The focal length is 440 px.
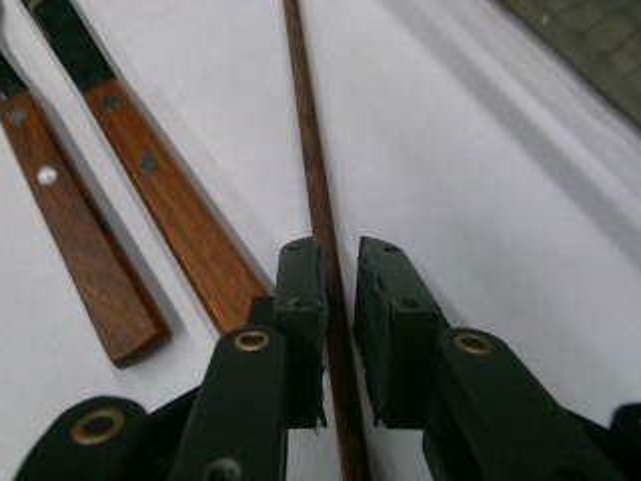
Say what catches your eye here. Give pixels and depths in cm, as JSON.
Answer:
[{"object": "wood-handled knife", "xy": [171, 191], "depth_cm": 12.1}, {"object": "brown chopstick", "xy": [305, 121], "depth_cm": 13.6}]

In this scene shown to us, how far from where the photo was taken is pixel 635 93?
13.0 centimetres

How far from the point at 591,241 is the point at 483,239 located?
29 millimetres

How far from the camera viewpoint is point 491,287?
0.12 metres

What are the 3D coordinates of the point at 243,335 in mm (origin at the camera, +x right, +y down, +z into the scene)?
(-12, 15, 67)

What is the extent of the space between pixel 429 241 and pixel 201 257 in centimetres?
6.2

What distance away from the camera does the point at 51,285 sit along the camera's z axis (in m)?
0.12

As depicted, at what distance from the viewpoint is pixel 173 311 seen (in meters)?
0.12

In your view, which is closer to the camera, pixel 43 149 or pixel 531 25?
pixel 43 149

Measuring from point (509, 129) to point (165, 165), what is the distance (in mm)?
104

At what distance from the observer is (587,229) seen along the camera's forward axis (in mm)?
123

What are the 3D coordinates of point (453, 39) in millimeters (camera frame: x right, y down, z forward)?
(44, -68, 148)

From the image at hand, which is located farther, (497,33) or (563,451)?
(497,33)

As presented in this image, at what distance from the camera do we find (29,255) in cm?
12.3

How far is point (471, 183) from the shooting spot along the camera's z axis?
0.423 ft

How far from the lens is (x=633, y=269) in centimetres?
11.9

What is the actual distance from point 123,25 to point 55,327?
0.360 ft
